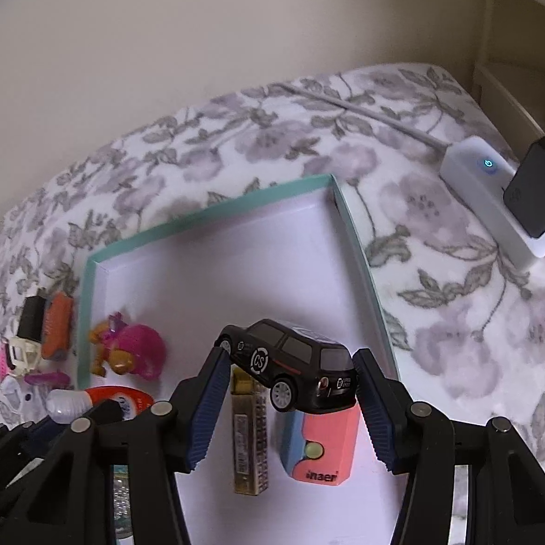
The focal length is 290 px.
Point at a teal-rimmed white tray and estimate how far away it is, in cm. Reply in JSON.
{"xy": [208, 216], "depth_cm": 21.6}
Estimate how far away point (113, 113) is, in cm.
32.8
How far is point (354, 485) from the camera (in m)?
0.141
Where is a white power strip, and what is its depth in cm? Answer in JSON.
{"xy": [493, 192], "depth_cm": 16.8}
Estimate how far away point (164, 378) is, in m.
0.194
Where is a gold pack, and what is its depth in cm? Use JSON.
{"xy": [250, 435], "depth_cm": 14.7}
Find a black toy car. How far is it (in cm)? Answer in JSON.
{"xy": [290, 365], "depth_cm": 9.9}
